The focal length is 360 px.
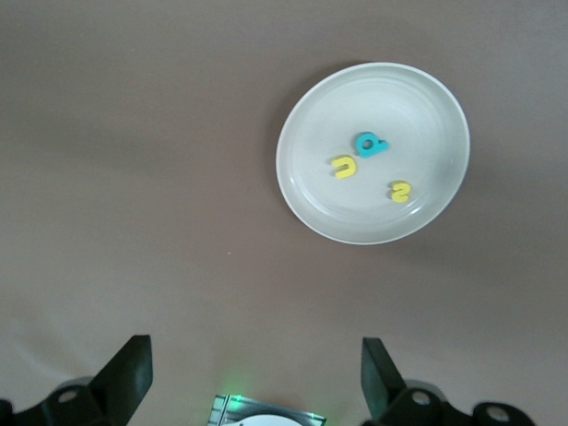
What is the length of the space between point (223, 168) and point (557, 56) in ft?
1.156

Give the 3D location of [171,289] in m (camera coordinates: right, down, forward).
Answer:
(-0.159, 0.108, 0.499)

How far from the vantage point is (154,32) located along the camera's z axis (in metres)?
0.349

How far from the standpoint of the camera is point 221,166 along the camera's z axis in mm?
410

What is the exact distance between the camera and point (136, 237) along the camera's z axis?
1.515 ft

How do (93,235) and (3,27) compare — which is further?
(93,235)

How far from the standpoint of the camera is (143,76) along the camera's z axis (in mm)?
368

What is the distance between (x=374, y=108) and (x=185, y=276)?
12.67 inches

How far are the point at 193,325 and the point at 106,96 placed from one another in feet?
1.087

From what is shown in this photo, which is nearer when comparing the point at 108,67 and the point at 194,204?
the point at 108,67

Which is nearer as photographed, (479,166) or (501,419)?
(501,419)

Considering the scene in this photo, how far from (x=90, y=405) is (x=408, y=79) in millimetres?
352

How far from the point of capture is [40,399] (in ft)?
2.065

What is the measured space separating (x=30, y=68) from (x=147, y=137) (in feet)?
0.436

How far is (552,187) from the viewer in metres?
0.399

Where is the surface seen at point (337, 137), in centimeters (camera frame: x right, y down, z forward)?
(5.7, -8.0, 38.1)

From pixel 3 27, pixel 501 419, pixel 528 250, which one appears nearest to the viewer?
pixel 501 419

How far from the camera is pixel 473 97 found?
1.183 ft

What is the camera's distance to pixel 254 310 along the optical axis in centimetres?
50.7

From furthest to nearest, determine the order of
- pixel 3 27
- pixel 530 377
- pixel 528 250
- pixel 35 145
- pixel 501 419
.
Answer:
pixel 530 377 > pixel 528 250 > pixel 35 145 > pixel 3 27 > pixel 501 419

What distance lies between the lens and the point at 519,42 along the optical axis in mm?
336

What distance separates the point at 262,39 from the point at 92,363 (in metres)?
0.560

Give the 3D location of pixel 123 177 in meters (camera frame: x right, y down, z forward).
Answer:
(-0.192, -0.042, 0.423)
